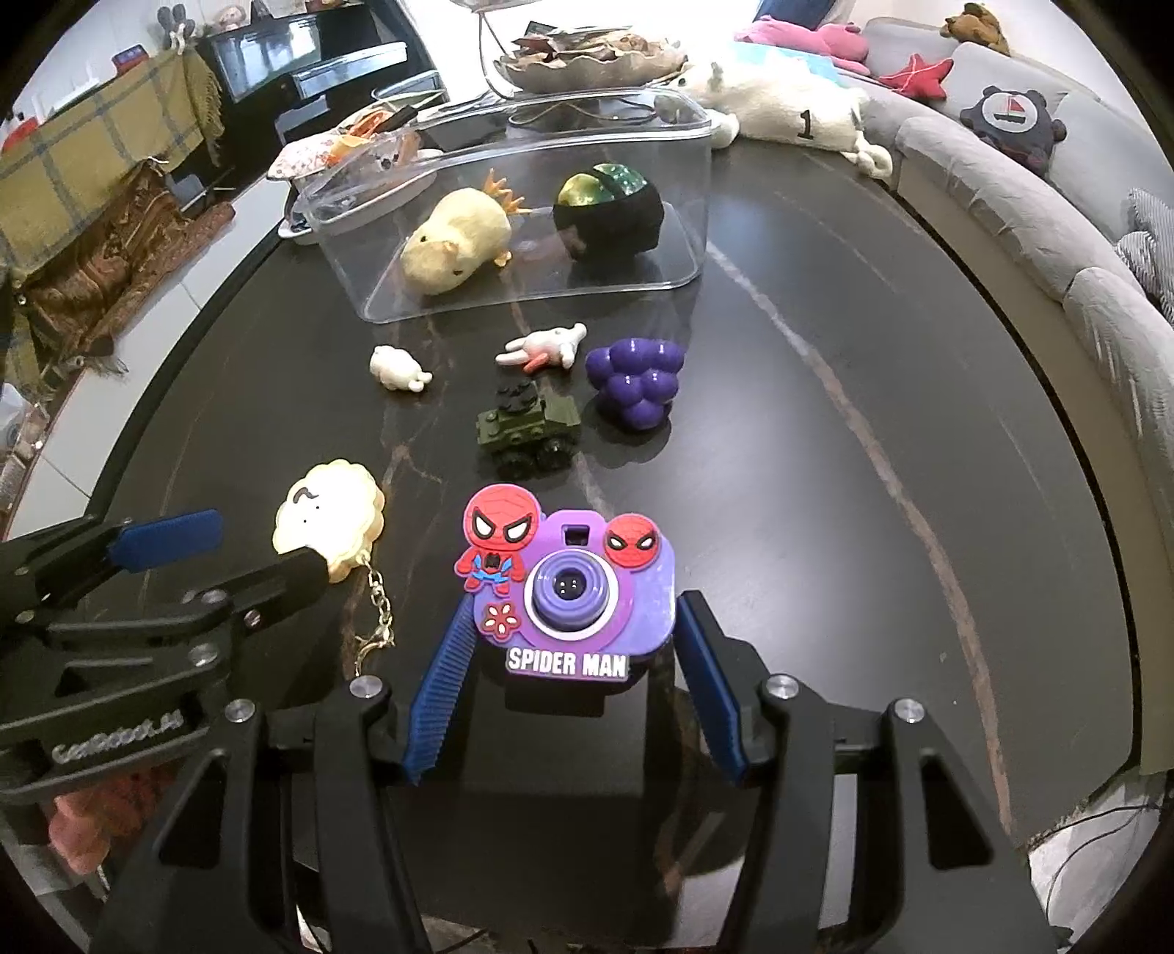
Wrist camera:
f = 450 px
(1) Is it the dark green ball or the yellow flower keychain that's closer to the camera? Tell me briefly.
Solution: The yellow flower keychain is nearer the lens.
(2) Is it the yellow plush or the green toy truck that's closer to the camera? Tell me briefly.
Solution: The green toy truck is nearer the lens.
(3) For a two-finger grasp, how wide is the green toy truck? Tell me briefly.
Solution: The green toy truck: about 4.0 cm.
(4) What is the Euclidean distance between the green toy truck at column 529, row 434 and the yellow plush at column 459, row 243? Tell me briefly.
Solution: Straight line: 12.8 cm.
